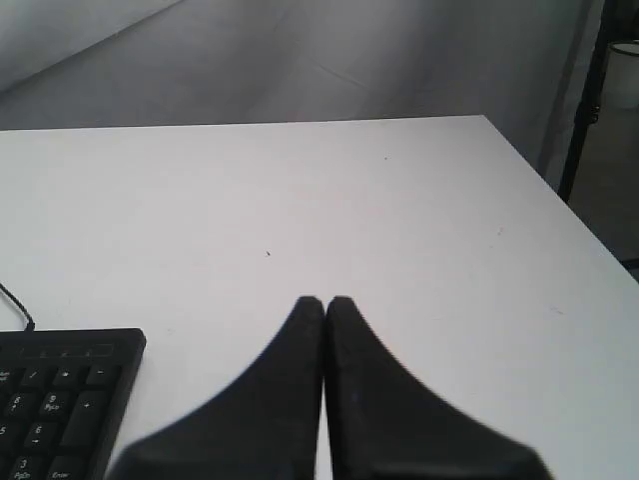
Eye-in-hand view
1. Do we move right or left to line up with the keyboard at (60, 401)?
left
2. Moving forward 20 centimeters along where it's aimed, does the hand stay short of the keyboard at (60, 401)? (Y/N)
N
